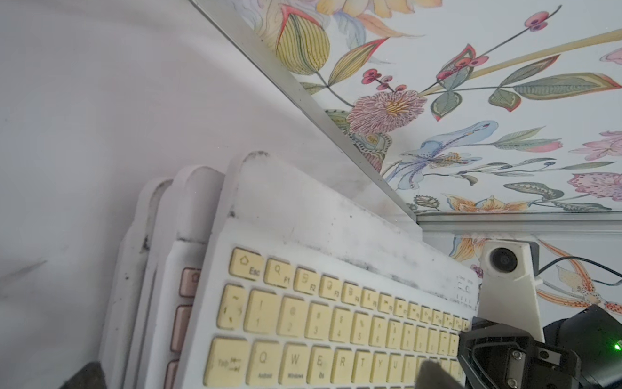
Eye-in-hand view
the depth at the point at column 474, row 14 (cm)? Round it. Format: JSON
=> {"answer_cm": 25}
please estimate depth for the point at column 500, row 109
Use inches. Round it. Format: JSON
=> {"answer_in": 15}
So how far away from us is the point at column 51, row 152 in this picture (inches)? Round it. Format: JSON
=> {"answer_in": 4}
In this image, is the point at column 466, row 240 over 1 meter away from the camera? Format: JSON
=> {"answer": false}
